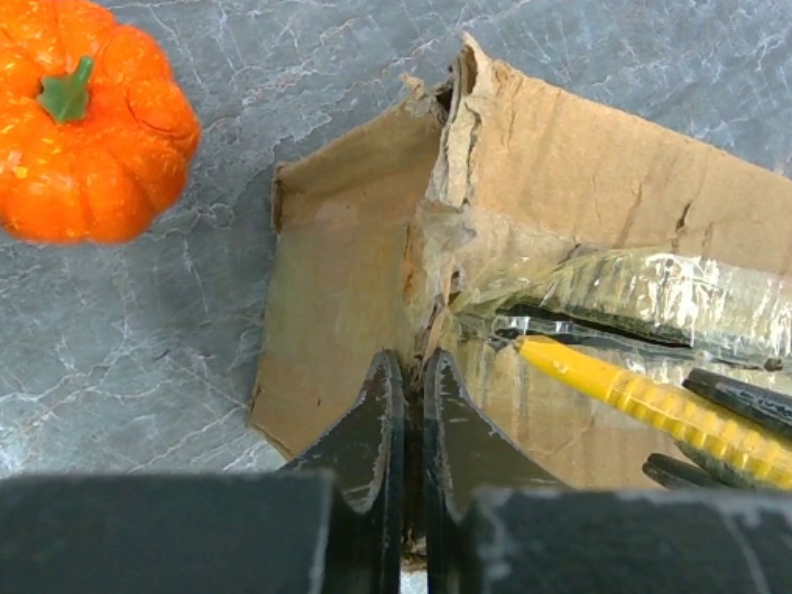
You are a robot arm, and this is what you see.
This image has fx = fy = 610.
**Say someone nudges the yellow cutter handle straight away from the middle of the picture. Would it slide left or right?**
right

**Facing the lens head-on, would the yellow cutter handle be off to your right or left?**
left

